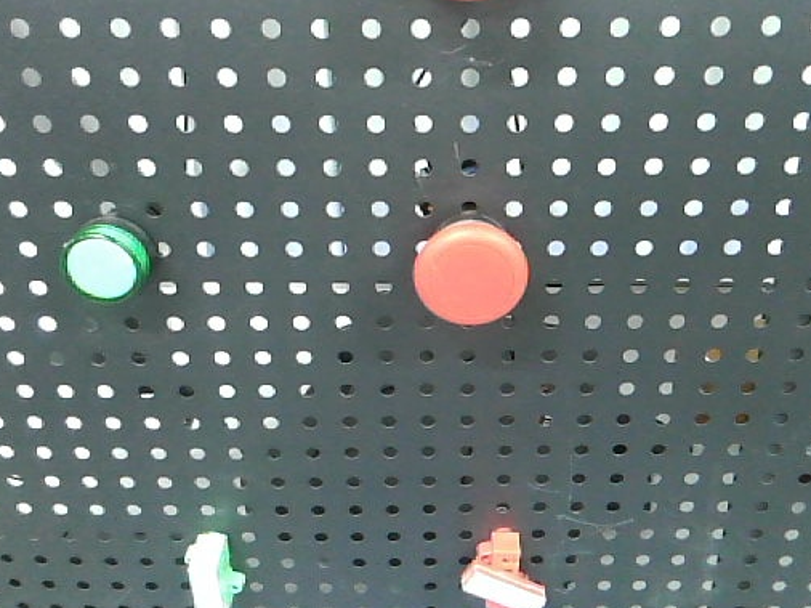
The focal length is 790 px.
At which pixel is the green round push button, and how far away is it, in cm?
(104, 262), 27.3 cm
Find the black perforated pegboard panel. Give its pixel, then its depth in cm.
(249, 66), 25.5 cm
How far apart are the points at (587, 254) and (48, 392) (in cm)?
21.9
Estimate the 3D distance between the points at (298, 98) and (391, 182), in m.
0.042
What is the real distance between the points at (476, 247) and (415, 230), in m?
0.032
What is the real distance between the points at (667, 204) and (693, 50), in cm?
5.3
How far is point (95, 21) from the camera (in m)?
0.251
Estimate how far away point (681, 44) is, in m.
0.254
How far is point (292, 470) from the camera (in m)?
0.330
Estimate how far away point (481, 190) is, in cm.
27.4
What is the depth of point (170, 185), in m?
0.273
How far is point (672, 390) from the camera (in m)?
0.315
